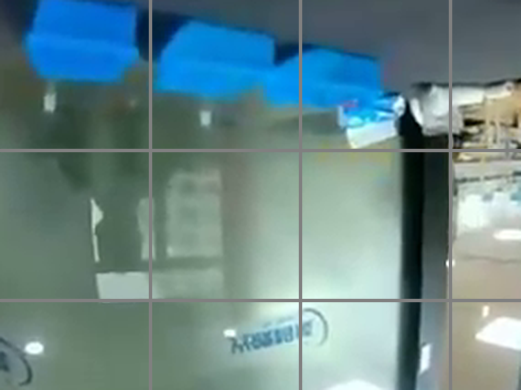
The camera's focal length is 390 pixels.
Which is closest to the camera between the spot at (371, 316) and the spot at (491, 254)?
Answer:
spot at (371, 316)
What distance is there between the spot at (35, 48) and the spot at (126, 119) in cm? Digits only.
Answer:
28
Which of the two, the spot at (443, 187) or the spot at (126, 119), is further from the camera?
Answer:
spot at (443, 187)
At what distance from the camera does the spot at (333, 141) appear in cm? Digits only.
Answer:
87
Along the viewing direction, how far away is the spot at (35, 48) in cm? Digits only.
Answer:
36
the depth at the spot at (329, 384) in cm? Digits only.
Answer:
89
